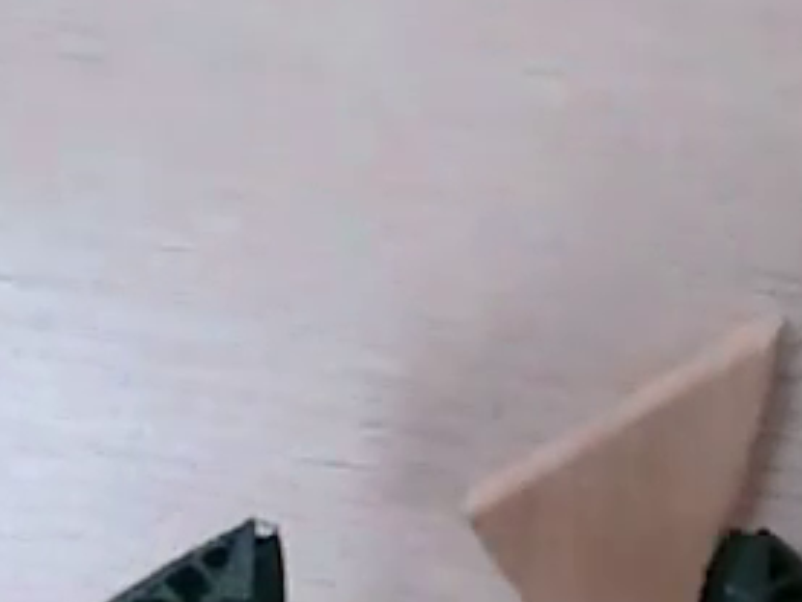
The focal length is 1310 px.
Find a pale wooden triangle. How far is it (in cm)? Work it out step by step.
Position in the image: (603, 525)
Edges: (488, 479), (713, 545)
Size in the image = sqrt((713 - 488)^2 + (545 - 479)^2) = 234 px
Physical size: about 2.4 cm
Depth = focal length * physical size / size in the image = 1310 * 2.4 / 234 = 13.4 cm
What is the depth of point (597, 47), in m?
0.127
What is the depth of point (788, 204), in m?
0.126
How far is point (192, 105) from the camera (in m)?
0.138
